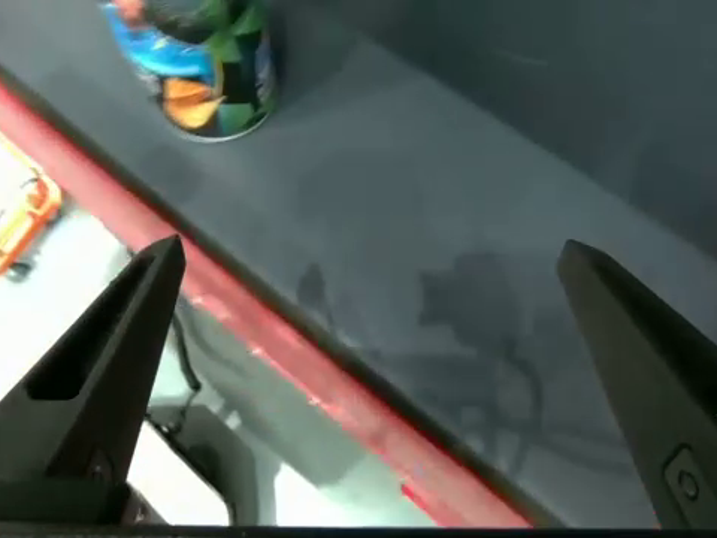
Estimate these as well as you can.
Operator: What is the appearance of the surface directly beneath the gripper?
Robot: It is a smooth, dark grey surface.
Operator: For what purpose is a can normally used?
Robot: A can is normally used to store and preserve food, drink or other goods.
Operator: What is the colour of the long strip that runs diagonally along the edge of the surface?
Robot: The strip is red.
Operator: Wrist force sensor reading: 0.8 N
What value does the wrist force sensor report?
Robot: 0.8 N
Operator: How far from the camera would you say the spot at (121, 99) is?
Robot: Approx. 28.2 cm
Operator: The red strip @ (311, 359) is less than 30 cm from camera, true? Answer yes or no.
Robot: Yes
